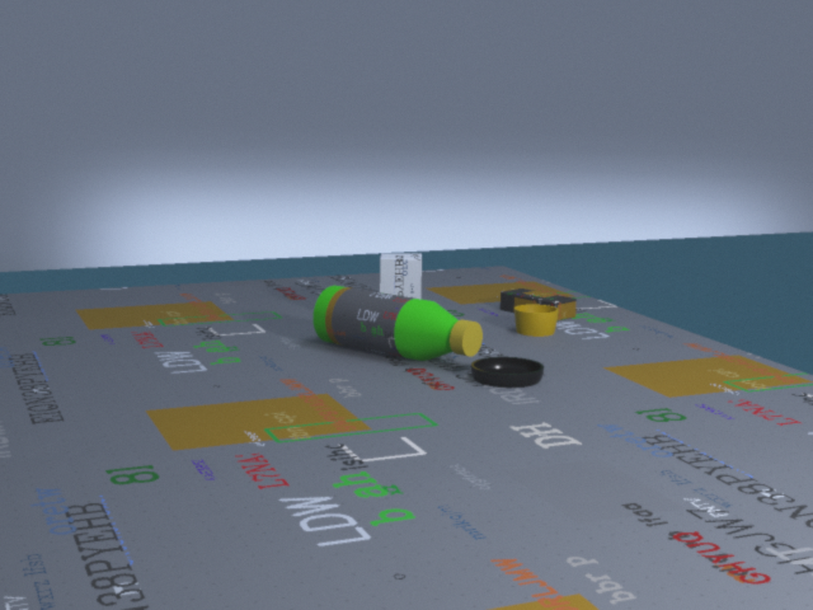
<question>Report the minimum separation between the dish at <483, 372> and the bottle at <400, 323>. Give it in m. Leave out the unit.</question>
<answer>0.01</answer>
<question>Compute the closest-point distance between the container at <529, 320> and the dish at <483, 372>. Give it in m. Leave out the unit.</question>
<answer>0.13</answer>
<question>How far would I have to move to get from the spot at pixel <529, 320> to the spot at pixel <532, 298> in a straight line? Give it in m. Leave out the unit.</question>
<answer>0.09</answer>
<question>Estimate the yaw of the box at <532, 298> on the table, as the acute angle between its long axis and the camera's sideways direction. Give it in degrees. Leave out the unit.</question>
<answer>47</answer>
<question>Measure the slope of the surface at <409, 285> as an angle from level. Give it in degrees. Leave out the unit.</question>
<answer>90</answer>
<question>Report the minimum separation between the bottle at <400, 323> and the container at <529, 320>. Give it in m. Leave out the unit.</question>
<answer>0.11</answer>
